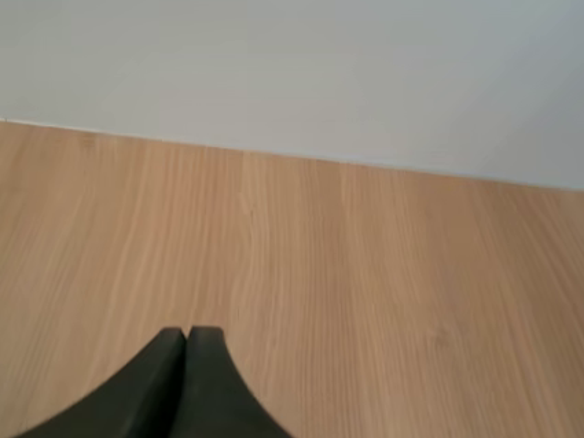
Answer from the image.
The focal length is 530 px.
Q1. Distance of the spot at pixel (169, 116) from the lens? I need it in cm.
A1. 42.9 cm

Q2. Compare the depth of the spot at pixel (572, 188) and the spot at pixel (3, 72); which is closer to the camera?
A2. the spot at pixel (3, 72)

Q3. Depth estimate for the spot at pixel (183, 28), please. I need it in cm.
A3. 36.8 cm

